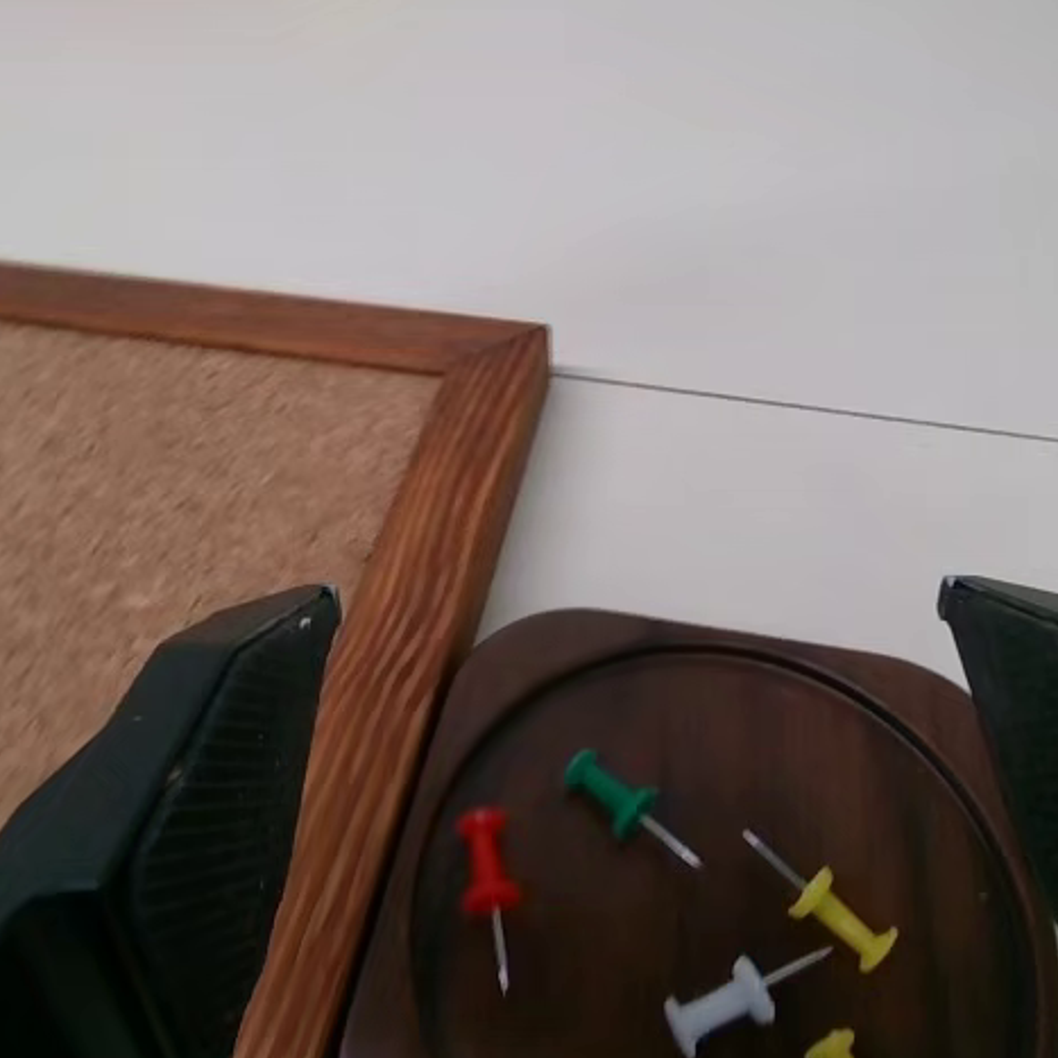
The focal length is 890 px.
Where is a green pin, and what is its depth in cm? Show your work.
Location: (626, 803)
Edges: (577, 754), (688, 864)
Span in the image = sqrt((688 - 577)^2 + (864 - 754)^2) = 156 px
Real span ≈ 2.3 cm
Depth = focal length * real span / span in the image = 890 * 2.3 / 156 = 13.1 cm
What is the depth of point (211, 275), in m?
0.221
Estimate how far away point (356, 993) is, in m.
0.117
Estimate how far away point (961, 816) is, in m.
0.131
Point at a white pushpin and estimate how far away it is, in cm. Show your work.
Location: (741, 995)
Edges: (672, 1028), (816, 962)
Span in the image = sqrt((816 - 672)^2 + (1028 - 962)^2) = 158 px
Real span ≈ 2.2 cm
Depth = focal length * real span / span in the image = 890 * 2.2 / 158 = 12.4 cm
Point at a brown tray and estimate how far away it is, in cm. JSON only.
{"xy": [848, 755], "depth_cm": 13.7}
